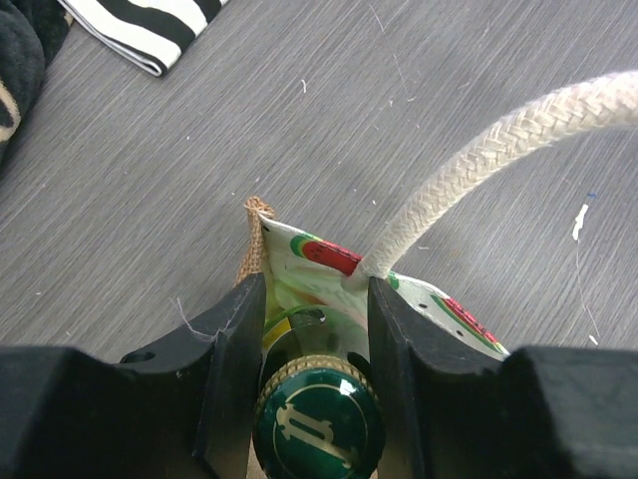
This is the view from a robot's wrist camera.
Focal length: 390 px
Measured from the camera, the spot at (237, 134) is 0.305 meters away.
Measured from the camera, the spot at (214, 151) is 0.301 meters away.
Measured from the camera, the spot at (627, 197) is 0.316 meters away.
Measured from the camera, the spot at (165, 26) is 0.299 meters away.
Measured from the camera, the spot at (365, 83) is 0.321 meters away.
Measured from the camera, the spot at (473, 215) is 0.304 meters away.
